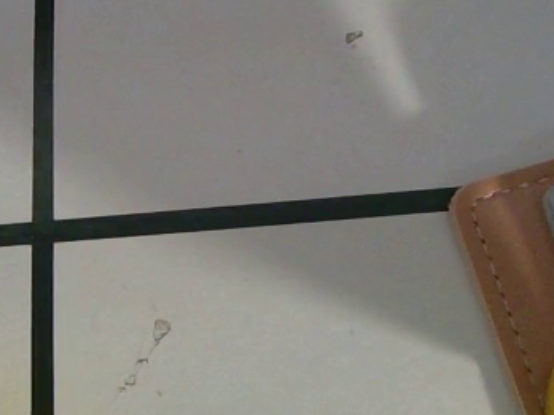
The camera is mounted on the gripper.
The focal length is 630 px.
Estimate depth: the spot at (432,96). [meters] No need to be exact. 0.11
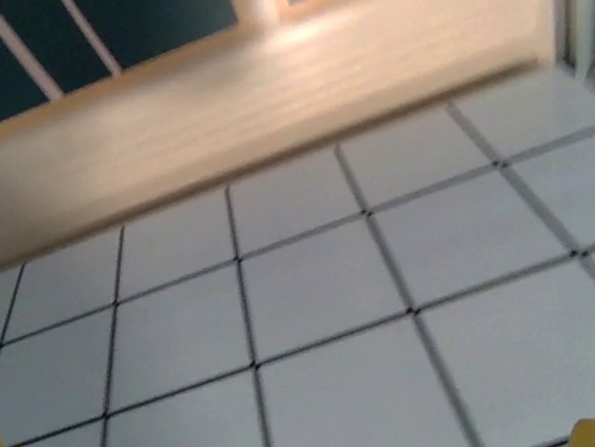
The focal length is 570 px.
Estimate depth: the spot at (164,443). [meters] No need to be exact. 0.32
